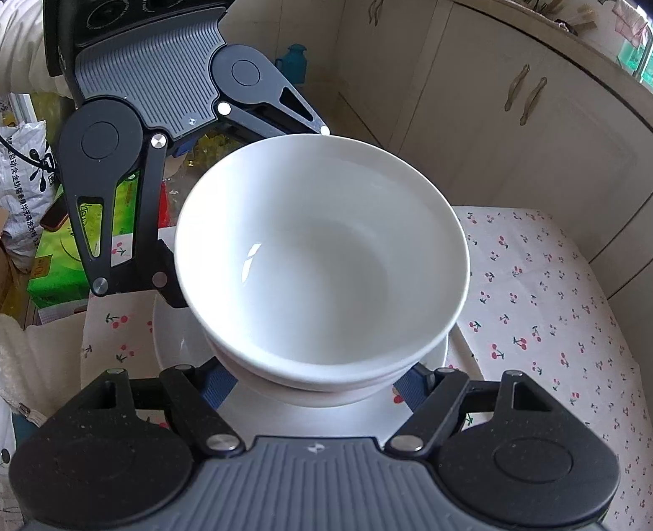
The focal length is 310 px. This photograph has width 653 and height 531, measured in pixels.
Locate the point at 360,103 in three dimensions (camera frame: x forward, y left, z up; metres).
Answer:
(1.304, -0.159, 0.748)

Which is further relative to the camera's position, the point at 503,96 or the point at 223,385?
the point at 503,96

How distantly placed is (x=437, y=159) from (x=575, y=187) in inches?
19.28

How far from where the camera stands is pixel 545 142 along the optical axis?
0.530 m

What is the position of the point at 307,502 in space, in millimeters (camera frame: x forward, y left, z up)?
(39, 3, -37)

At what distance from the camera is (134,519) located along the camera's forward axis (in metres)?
0.028

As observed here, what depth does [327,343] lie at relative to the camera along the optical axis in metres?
0.117

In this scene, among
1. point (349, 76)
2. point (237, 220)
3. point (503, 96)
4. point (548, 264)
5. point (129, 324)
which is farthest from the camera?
point (349, 76)

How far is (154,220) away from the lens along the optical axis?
11.8 cm

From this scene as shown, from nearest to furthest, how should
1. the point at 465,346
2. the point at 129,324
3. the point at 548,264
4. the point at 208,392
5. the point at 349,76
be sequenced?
the point at 208,392, the point at 129,324, the point at 465,346, the point at 548,264, the point at 349,76

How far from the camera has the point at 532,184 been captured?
1.949 ft

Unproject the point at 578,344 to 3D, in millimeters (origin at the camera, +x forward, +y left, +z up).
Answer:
(253, -280, -82)

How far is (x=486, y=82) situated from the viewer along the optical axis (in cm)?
63.4

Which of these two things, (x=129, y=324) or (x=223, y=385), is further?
(x=129, y=324)

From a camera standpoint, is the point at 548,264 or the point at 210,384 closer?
the point at 210,384

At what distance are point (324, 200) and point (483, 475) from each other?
0.390 feet

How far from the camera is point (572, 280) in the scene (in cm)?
30.9

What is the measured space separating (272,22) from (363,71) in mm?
523

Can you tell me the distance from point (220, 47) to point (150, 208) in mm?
96

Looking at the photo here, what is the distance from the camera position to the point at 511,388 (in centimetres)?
7.2

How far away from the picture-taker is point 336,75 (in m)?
1.434

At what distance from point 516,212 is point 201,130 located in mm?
395

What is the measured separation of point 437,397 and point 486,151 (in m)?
0.821
